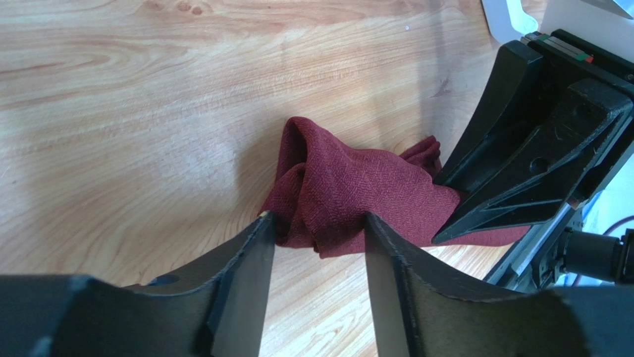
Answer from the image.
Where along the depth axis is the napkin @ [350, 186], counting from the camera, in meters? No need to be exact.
0.15
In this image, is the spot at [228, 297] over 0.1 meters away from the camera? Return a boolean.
false
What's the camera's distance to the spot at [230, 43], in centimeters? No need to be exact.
14
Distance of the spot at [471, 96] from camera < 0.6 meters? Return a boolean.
true
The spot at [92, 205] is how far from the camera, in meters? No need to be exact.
0.12
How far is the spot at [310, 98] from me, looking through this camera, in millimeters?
173
